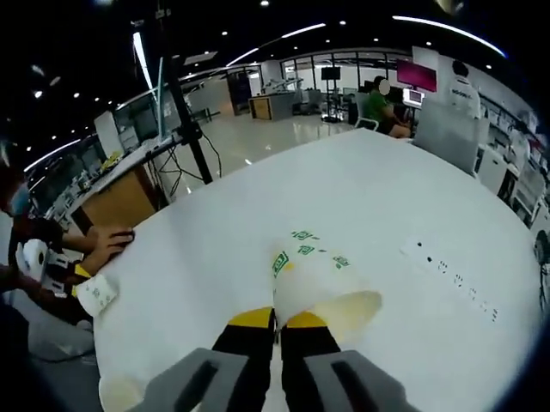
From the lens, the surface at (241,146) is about 9.3 ft away.
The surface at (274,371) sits 0.5 ft from the camera.
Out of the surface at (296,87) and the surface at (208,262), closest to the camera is the surface at (208,262).
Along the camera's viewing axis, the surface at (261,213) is 1.1 ft out.
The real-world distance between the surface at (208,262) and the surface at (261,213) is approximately 0.5 ft.
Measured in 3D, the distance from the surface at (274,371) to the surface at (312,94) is 16.9 ft.
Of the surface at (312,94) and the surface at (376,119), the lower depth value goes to the surface at (376,119).
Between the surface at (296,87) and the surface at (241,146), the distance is 8.8 ft.
